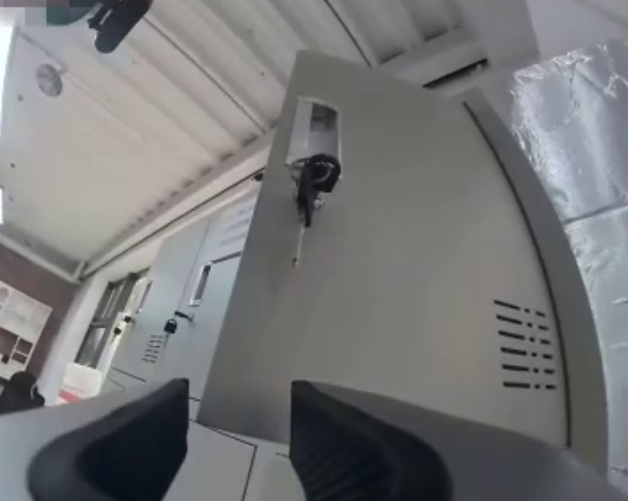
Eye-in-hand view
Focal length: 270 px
How far is point <186, 164> from me, looking through this camera? Estimated at 1.83 m.
Point <120, 311> is how far from the camera? The camera is 2.68 m from point <120, 311>.
Looking at this photo, what's the depth of point <193, 29>? Roughly 1.06 m from the viewpoint.
So how far away from us is point <106, 307> in this picture? Its depth is about 2.96 m.
If I'm looking through this camera, how far away is point <177, 156>? Around 1.76 m.
What is the depth separation between point <216, 102> and point <33, 341>, the farther of the two? Point <33, 341> is 1.18 m farther back.
Report the point-to-point distance between point <177, 156> and point <186, 164>. About 0.10 m apart.
